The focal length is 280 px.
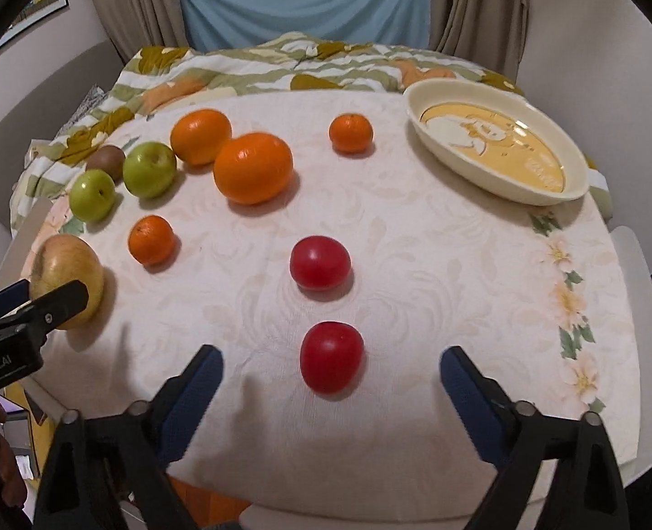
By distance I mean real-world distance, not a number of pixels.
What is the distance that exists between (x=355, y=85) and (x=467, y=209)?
523 mm

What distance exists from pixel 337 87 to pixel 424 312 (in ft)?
2.23

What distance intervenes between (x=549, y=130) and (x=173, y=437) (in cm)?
39.2

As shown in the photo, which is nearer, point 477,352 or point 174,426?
point 174,426

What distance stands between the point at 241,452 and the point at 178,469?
0.04 metres

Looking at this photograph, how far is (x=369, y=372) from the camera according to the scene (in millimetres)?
134

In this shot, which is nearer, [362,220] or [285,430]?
[285,430]

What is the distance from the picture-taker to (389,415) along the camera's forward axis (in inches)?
4.79

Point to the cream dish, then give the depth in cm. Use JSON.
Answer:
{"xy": [420, 103], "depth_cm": 24.0}

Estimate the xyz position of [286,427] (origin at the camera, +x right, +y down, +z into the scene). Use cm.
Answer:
(-2.0, 8.0, 12.1)

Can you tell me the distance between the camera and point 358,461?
11.0 centimetres

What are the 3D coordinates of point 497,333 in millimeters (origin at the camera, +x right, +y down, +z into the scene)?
(100, 40, 138)

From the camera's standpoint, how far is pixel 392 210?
0.19 meters

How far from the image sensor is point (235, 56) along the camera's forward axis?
730 mm

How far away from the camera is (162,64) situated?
73.0cm

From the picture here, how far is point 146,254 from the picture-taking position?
0.531 ft

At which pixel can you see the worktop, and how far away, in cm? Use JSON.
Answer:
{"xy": [420, 244], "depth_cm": 17.3}

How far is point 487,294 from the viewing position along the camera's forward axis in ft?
0.50

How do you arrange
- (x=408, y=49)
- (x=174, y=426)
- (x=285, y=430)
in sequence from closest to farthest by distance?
(x=174, y=426), (x=285, y=430), (x=408, y=49)
